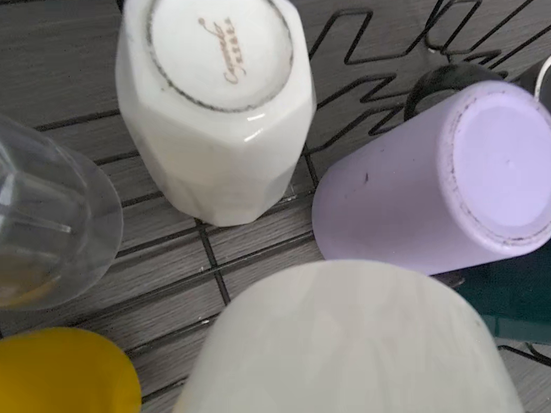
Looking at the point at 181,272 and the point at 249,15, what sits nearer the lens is the point at 249,15.
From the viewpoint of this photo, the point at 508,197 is 0.110 m away.
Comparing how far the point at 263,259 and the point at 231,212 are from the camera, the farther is the point at 263,259.
